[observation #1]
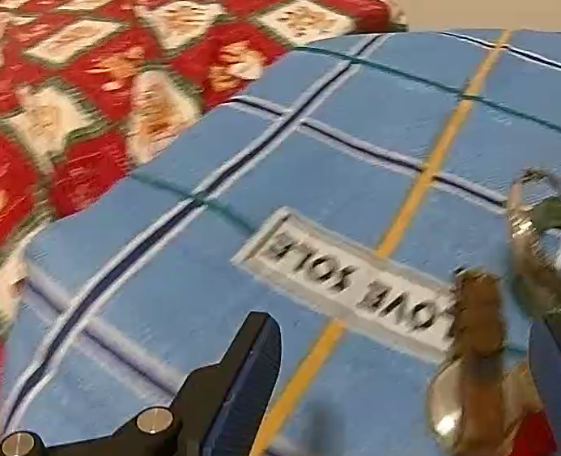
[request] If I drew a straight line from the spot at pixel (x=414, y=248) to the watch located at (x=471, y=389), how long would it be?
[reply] 8 centimetres
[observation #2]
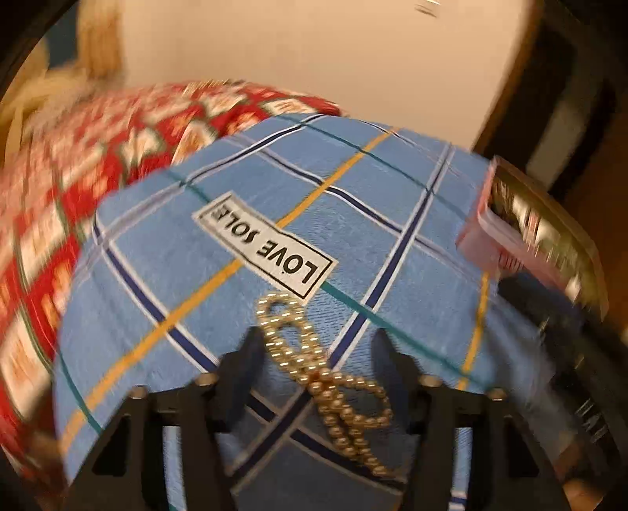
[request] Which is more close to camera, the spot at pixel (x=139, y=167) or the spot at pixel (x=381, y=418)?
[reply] the spot at pixel (x=381, y=418)
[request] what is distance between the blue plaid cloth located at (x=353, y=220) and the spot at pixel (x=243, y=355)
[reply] 13 centimetres
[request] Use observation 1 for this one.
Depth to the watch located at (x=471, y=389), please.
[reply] 15 centimetres
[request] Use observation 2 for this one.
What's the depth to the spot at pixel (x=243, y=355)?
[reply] 9 centimetres
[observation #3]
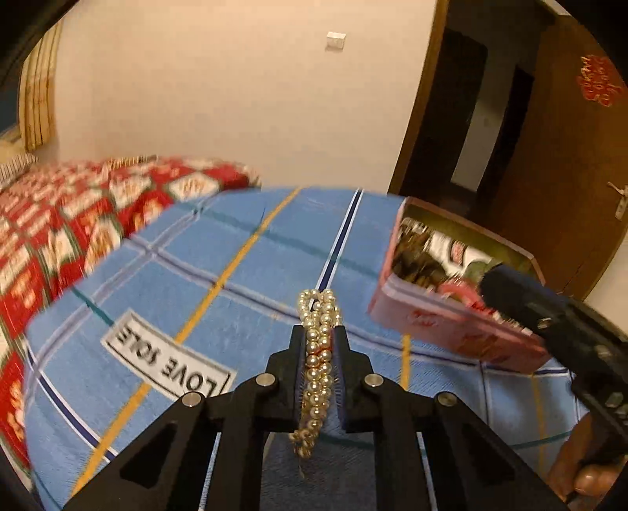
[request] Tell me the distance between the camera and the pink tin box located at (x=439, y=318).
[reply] 16 centimetres
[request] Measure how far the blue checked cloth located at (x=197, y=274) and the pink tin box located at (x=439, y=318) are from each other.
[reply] 20 centimetres
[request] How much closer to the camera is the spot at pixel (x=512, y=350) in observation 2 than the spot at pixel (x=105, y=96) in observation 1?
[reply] 19 centimetres
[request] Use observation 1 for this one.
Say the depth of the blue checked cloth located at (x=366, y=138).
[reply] 26 centimetres
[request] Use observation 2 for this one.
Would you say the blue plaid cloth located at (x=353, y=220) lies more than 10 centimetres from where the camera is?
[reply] yes
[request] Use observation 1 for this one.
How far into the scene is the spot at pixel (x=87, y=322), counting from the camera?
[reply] 17 centimetres
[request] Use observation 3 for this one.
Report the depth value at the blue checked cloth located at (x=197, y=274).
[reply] 19 centimetres
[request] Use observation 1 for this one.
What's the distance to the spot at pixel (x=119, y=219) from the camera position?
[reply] 21 centimetres
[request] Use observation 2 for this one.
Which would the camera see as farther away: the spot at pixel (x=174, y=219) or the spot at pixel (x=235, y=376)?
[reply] the spot at pixel (x=174, y=219)
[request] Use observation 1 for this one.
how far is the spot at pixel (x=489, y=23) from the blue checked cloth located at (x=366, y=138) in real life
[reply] 122 centimetres
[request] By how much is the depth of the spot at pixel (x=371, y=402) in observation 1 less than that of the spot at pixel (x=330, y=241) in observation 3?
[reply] 9 centimetres
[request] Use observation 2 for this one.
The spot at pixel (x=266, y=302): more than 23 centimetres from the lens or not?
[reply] no
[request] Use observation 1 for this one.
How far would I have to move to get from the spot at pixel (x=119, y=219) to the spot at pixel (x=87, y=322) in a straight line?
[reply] 5 centimetres
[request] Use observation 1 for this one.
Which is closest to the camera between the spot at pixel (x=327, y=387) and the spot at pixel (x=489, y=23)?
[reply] the spot at pixel (x=327, y=387)
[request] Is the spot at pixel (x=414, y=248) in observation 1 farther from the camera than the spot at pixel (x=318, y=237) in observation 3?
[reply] no
